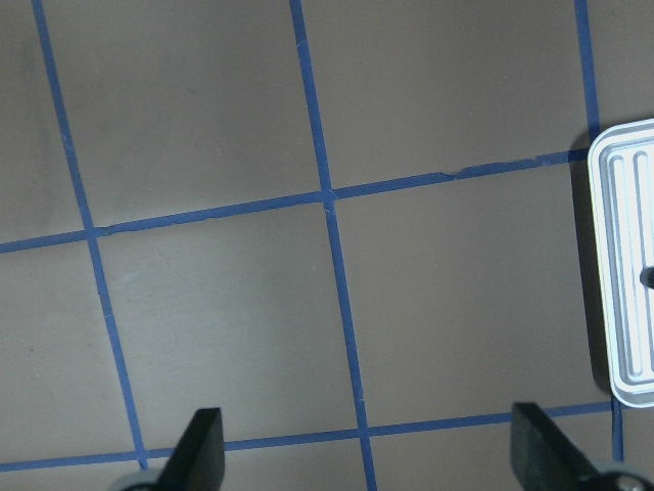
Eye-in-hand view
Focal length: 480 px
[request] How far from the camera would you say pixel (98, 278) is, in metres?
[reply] 0.473
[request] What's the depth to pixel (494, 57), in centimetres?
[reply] 40.9
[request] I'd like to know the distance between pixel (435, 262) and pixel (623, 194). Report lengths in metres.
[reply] 0.173
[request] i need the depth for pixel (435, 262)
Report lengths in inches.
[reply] 17.4
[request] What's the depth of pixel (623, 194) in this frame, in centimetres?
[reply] 41.7
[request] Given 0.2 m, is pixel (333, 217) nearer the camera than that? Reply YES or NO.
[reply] NO
